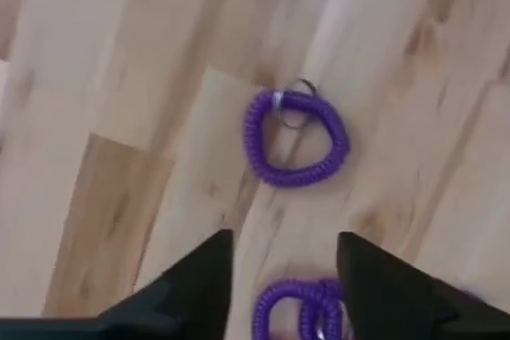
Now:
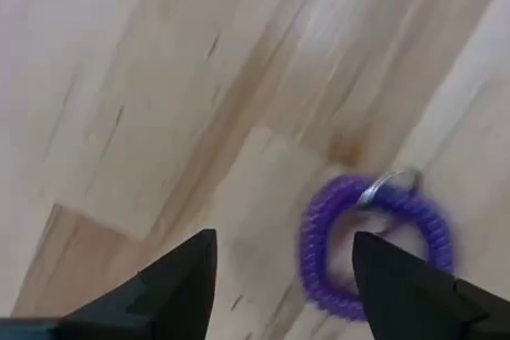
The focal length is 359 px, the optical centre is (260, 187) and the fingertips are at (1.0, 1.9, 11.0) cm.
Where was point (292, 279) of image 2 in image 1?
[246, 169]
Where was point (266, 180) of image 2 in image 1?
[218, 103]
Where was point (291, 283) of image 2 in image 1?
[247, 172]
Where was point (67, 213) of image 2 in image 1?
[98, 139]
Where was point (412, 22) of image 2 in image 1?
out of view
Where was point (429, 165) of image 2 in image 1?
[322, 79]
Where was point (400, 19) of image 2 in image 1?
out of view
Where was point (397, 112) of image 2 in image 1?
[295, 46]
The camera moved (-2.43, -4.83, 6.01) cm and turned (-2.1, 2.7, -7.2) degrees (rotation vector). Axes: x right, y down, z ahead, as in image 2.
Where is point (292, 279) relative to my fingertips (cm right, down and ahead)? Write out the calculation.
Match in image 1: (246, 169)
Lens distortion: small
Corrected for the turn = (246, 169) rotated by (2.1, -2.7, 7.2) degrees = (232, 153)
Disparity in y = 153 - 279 = -126 px
Pixels from centre = 153 - 187 = -34 px
Depth = (focal length * move down - pixels from centre * move ahead) / disparity = (359 * (-4.83) - (-34) * 6.01) / (-126) = (-1733.97 - (-204.34)) / (-126) = -1529.63 / (-126) = 12.1 cm
Right of the camera = (x - centre x) * depth / focal length = (292 - 260) * 12.1 / 359 = 1.1 cm
Down from the camera = (y - centre y) * depth / focal length = (279 - 187) * 12.1 / 359 = 3.1 cm
Offset = (right, down, depth) - fingertips = (1.1, 3.1, 12.1) - (1.0, 1.9, 11.0) = (0.1, 1.2, 1.1) cm
Is that point where the fingertips would close? maybe
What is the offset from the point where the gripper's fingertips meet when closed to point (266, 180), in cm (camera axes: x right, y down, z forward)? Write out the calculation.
Match in image 1: (218, 103)
Lens distortion: small
Corrected for the turn = (218, 103) rotated by (2.1, -2.7, 7.2) degrees = (212, 83)
Disparity in y = 83 - 180 = -97 px
Pixels from centre = 83 - 187 = -104 px
Depth = (focal length * move down - pixels from centre * move ahead) / disparity = (359 * (-4.83) - (-104) * 6.01) / (-97) = (-1733.97 - (-625.04)) / (-97) = -1108.93 / (-97) = 11.4 cm
Right of the camera = (x - centre x) * depth / focal length = (266 - 260) * 11.4 / 359 = 0.2 cm
Down from the camera = (y - centre y) * depth / focal length = (180 - 187) * 11.4 / 359 = -0.2 cm
Offset = (right, down, depth) - fingertips = (0.2, -0.2, 11.4) - (1.0, 1.9, 11.0) = (-0.8, -2.1, 0.4) cm
Is that point where the fingertips would close? no
